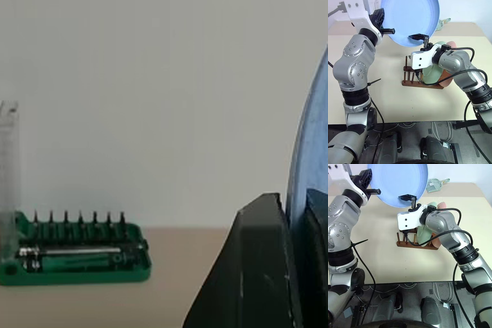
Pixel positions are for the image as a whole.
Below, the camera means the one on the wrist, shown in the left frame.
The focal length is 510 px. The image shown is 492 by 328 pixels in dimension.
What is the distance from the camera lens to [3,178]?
1.869 ft

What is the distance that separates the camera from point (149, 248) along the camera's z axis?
0.621 metres

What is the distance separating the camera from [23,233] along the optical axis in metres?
0.578

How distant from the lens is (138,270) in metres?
0.554

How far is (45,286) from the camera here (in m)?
0.525

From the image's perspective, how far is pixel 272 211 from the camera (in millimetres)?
80

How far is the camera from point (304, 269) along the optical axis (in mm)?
78

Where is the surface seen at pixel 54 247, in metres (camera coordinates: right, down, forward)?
(-0.113, 0.088, 0.555)

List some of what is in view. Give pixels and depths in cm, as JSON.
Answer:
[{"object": "green bit holder", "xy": [74, 253], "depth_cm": 55.2}]

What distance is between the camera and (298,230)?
8.3 cm

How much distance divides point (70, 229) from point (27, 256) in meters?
0.072

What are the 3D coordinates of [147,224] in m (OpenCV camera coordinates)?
(-0.019, 0.078, 0.663)
